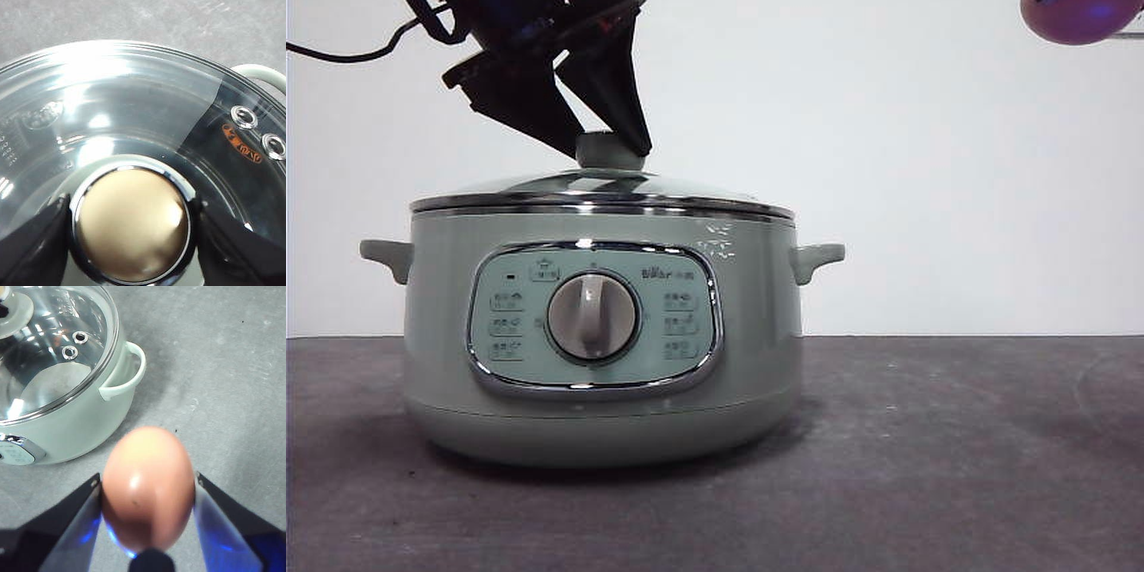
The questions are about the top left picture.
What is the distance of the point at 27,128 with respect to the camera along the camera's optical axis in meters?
0.215

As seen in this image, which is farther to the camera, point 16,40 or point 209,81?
point 16,40

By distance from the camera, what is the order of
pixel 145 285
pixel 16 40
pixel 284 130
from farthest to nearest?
pixel 16 40
pixel 284 130
pixel 145 285

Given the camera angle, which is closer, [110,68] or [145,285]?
[145,285]

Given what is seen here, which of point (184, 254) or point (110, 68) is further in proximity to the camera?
point (110, 68)

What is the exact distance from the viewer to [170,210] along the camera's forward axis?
0.410 ft

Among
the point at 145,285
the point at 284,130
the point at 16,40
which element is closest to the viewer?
the point at 145,285

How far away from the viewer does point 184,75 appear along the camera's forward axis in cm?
21.3

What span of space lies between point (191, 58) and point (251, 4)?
0.279 metres

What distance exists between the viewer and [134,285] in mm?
119

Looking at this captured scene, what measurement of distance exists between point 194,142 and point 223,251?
12.3cm

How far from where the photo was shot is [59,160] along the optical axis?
0.237 meters

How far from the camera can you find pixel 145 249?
121 millimetres

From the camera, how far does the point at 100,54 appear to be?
0.208 m

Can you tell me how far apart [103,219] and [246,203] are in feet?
0.438

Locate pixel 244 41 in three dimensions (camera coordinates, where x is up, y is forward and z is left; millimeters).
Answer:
(120, 413, -119)

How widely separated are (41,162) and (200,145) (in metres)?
0.107

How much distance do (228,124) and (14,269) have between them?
0.512 feet

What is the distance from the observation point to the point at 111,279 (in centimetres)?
11.9

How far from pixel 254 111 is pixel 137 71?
0.074m

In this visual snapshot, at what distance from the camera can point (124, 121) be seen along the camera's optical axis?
235 mm

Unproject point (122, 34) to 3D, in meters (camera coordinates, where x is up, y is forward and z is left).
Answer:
(0.125, 0.399, 0.023)

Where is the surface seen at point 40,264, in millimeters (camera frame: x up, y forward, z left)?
(-36, 104, 31)
